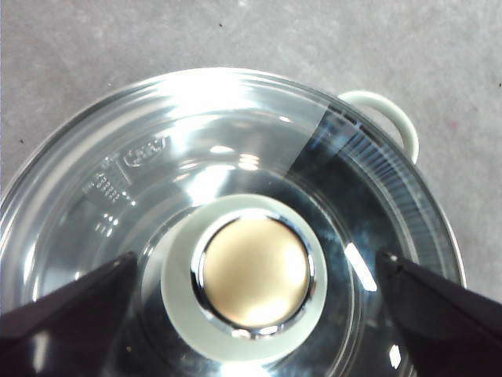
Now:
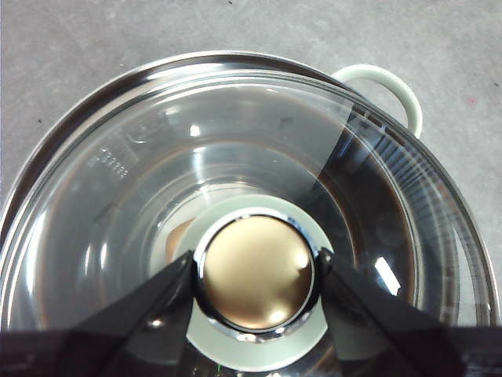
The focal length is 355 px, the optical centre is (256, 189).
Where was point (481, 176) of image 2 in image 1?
[465, 197]
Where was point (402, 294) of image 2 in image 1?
hidden
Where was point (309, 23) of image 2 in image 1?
[298, 48]
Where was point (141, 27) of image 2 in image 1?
[130, 47]
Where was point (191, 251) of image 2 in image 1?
moved
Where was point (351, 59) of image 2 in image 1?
[339, 83]
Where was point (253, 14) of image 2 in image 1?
[243, 37]
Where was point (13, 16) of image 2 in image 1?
out of view
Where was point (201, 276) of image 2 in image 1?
moved
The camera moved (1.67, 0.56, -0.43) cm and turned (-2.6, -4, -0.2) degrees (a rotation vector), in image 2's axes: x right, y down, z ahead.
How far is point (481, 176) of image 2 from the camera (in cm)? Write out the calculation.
Match in image 1: (465, 197)
Lens distortion: small
With the camera's turn undone = (465, 197) rotated by (2.6, 4, 0.2) degrees = (500, 182)
Shift in x = 500 − 481 = 19 px
Pixels from centre = 500 − 256 = 244 px
Depth = (focal length × move right − pixels from centre × move ahead) ÷ shift = (355 × 1.67 − 244 × (-0.43)) ÷ 19 = (592.85 − (-104.92)) ÷ 19 = 697.77 ÷ 19 = 36.7 cm
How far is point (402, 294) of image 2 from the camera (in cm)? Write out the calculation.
Match in image 1: hidden, so can't triangulate
Estimated depth ≈ 19.4 cm
